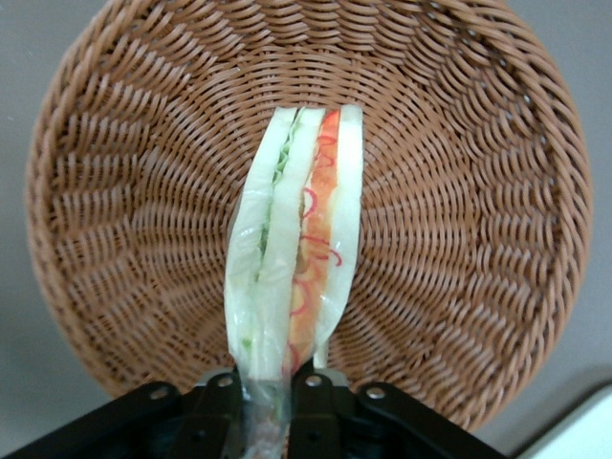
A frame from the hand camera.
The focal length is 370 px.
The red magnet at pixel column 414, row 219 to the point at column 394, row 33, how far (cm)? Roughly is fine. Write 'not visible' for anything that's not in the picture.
not visible

At which pixel can you see the reddish-brown wicker basket, and how far away, in cm? Write 'not visible' for anything that's not in the picture.
column 459, row 190, 22 centimeters

Is the distance from the camera to the sandwich smaller than the distance from the camera to the point at column 424, row 233? Write 1 for yes and 0 for no. Write 'not visible' for anything that's not in the picture.
1

Report the depth value at the point at column 122, row 308. In cm, please. Roughly is fine.
23 centimeters.

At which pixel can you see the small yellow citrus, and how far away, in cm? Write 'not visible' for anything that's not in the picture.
not visible

The point at column 529, row 125 and the point at column 169, row 88: which one is nearer to the camera?
The point at column 529, row 125.

